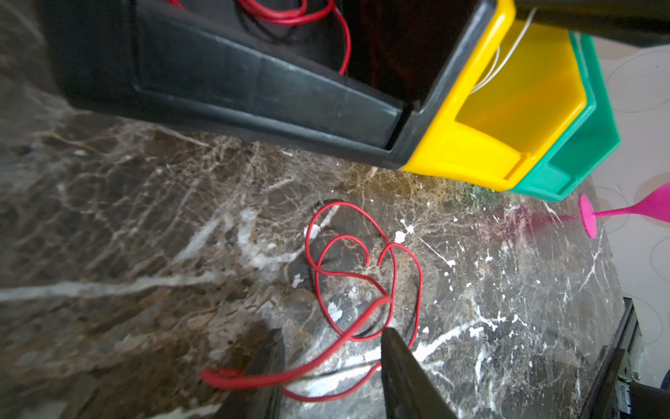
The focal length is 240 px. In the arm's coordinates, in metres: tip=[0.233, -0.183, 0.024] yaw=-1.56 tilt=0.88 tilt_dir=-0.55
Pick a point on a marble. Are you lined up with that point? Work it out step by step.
Marble: pixel (154, 268)
Going straight down, the gripper lands at: (312, 333)
Gap right in the picture ≈ -0.063 m
Gap up in the picture ≈ 0.028 m
Picture right, in the arm's axes = (cos(yaw), sin(yaw)) = (cos(-1.56), sin(-1.56)) = (0.011, -1.000)
Picture up, in the arm's axes = (-sin(yaw), cos(yaw)) = (1.000, 0.011)
Move = gap right × picture right + gap up × picture up = -0.063 × (0.011, -1.000) + 0.028 × (1.000, 0.011) = (0.027, 0.063) m
Target = tip + move = (0.233, -0.183) + (0.027, 0.063) = (0.260, -0.120) m
Distance to move = √(0.027² + 0.063²) = 0.069 m
Lined up (within 0.02 m)? 0.069 ≥ 0.02, so no
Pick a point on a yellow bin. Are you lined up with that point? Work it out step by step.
Yellow bin: pixel (499, 147)
Going straight down, the gripper lands at: (312, 333)
Gap right in the picture ≈ 0.105 m
Gap up in the picture ≈ 0.097 m
Picture right, in the arm's axes = (cos(yaw), sin(yaw)) = (cos(-1.56), sin(-1.56)) = (0.011, -1.000)
Picture up, in the arm's axes = (-sin(yaw), cos(yaw)) = (1.000, 0.011)
Move = gap right × picture right + gap up × picture up = 0.105 × (0.011, -1.000) + 0.097 × (1.000, 0.011) = (0.098, -0.104) m
Target = tip + move = (0.233, -0.183) + (0.098, -0.104) = (0.331, -0.287) m
Distance to move = √(0.098² + (-0.104)²) = 0.143 m
Lined up (within 0.02 m)? 0.143 ≥ 0.02, so no
